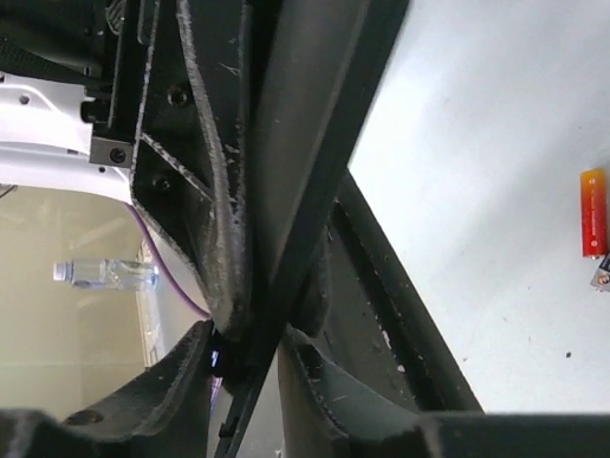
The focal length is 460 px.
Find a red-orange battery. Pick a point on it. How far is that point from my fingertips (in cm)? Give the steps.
Where the fingertips would meet: at (246, 327), depth ≈ 14.9 cm
Red-orange battery: at (592, 180), depth ≈ 22.3 cm
Forward = object depth − fingertip depth = 22.3 − 14.9 = 7.4 cm
Right of the fingertips ≈ 16.9 cm
Down from the fingertips ≈ -6.3 cm
Straight-line distance = √(forward² + right² + down²) = √(7.4² + 16.9² + (-6.3)²) = 19.5 cm
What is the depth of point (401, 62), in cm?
35.5
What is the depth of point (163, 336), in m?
0.84
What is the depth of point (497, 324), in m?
0.27
